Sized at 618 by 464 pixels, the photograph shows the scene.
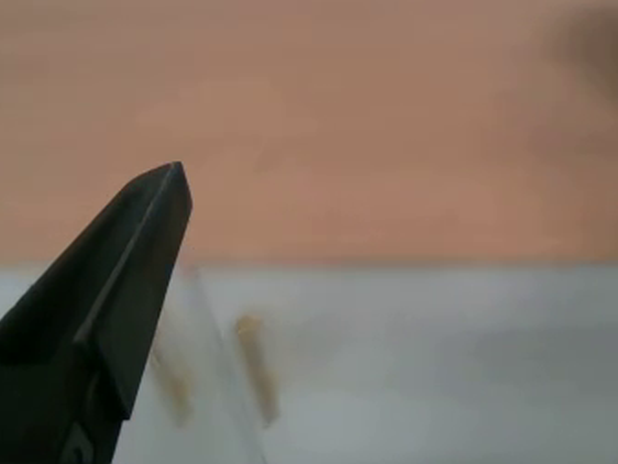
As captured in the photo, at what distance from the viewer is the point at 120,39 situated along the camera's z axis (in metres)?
0.65

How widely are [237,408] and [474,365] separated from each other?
231 mm

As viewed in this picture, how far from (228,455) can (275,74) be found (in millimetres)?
415

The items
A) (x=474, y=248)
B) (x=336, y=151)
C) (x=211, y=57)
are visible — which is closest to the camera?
(x=474, y=248)

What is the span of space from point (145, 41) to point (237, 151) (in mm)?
240

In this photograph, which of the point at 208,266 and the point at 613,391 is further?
the point at 613,391

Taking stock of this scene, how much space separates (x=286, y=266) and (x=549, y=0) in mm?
484

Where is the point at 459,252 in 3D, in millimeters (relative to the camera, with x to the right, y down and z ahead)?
(98, 13, 385)

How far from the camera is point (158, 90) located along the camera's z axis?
0.57 metres

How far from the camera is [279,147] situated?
19.01 inches

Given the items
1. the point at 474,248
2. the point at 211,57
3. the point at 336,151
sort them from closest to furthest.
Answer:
1. the point at 474,248
2. the point at 336,151
3. the point at 211,57

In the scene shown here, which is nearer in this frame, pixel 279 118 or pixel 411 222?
pixel 411 222

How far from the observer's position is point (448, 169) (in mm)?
445

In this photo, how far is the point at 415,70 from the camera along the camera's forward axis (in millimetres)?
557

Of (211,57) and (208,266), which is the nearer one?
(208,266)

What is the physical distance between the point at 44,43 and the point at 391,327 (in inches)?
18.98

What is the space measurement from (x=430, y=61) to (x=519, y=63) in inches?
3.41

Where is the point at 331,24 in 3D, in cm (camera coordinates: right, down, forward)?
(2.5, -22.6, 64.5)

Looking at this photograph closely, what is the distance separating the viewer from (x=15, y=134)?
1.740 ft

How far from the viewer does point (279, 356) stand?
517 mm

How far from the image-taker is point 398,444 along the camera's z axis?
2.101ft

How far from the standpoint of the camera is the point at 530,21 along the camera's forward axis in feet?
2.04

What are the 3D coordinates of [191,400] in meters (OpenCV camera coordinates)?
(-0.109, 0.159, 0.587)
